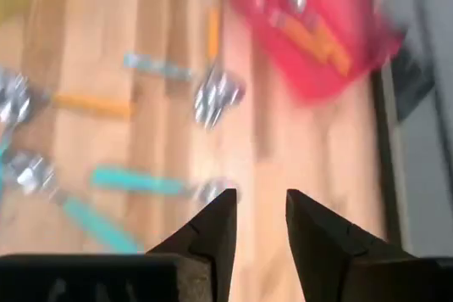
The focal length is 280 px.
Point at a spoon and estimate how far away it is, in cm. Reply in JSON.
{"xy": [30, 172], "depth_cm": 31.3}
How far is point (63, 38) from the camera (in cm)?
36.3
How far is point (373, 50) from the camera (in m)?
0.48
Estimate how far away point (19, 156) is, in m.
0.32
